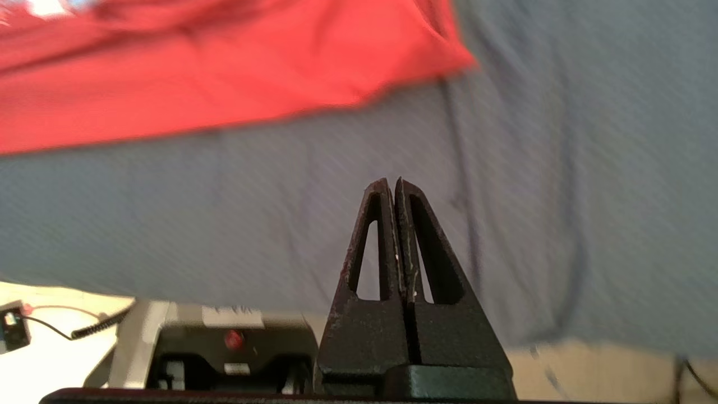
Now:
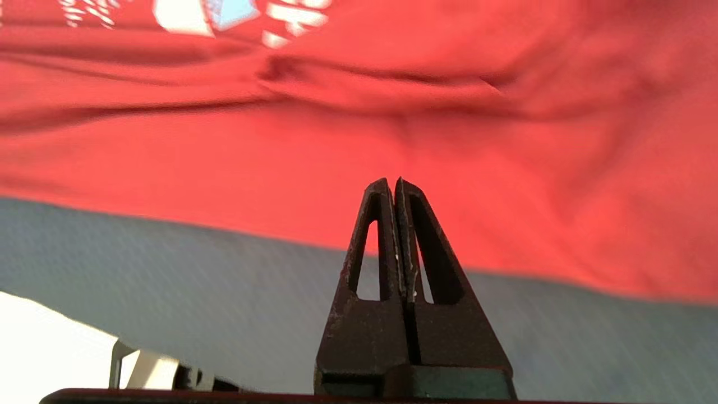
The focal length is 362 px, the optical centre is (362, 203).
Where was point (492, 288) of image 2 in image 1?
[279, 132]
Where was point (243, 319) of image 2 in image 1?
[124, 212]
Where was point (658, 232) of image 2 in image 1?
[354, 58]
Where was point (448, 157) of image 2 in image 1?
[223, 48]
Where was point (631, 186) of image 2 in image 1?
[331, 35]
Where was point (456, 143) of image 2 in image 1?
[226, 38]
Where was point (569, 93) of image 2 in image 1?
out of view
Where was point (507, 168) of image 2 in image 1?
[259, 45]
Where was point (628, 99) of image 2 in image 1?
out of view
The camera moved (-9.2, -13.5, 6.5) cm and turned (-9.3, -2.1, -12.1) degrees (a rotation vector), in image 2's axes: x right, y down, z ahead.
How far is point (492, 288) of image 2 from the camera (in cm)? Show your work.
In image 1: (279, 132)
Lens distortion: small
Corrected for the turn = (279, 132) rotated by (9.3, 2.1, 12.1) degrees = (313, 54)
Shift in y = 54 − 288 = -234 px
Pixels from centre = 54 − 203 = -149 px
Depth = (focal length × move down − pixels from centre × move ahead) / shift = (362 × (-13.5) − (-149) × 6.5) / (-234) = (-4887 − (-968.5)) / (-234) = -3918.5 / (-234) = 16.7 cm
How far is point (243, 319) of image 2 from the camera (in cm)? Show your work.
In image 1: (124, 212)
Lens distortion: small
Corrected for the turn = (124, 212) rotated by (9.3, 2.1, 12.1) degrees = (147, 105)
Shift in y = 105 − 319 = -214 px
Pixels from centre = 105 − 203 = -98 px
Depth = (focal length × move down − pixels from centre × move ahead) / shift = (362 × (-13.5) − (-98) × 6.5) / (-214) = (-4887 − (-637)) / (-214) = -4250 / (-214) = 19.9 cm
